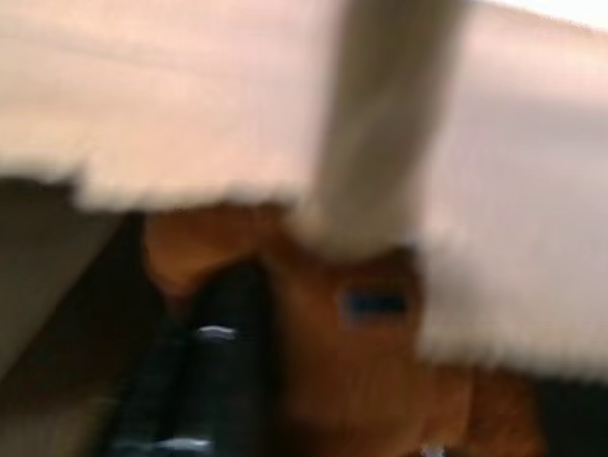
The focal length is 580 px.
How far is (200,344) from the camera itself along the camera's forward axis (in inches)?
2.72

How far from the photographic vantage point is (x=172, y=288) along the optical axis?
80mm

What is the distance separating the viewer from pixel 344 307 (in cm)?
7.3

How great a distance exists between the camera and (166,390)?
64mm

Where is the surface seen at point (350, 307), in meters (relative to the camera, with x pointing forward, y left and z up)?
(0.072, -0.006, -0.010)

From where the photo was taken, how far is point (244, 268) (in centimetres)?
7.6

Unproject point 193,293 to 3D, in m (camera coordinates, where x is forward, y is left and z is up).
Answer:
(0.076, 0.014, -0.008)

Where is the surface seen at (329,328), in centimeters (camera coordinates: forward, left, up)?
(7.4, -0.3, -1.3)

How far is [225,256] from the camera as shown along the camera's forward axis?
0.077m

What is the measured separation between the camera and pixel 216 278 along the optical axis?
0.076 m

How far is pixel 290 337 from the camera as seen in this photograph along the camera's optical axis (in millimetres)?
76

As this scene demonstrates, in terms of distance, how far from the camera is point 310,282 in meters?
0.073
